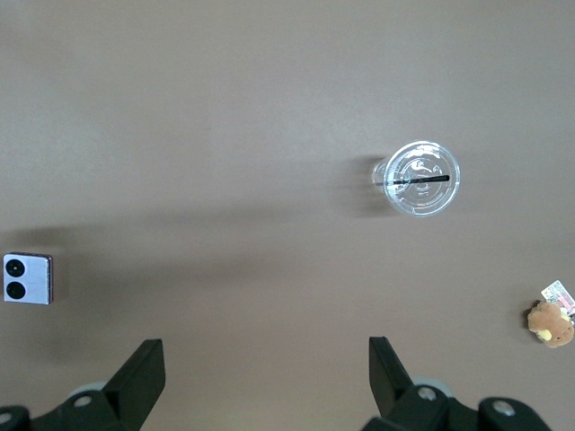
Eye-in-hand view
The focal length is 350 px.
The range from the camera to the point at x=391, y=275 is 60.6 cm.
The distance separating the point at x=128, y=189 and the point at x=328, y=329 is roughly 42.2 cm.
The point at x=128, y=189 sits 58.3 cm from the camera.
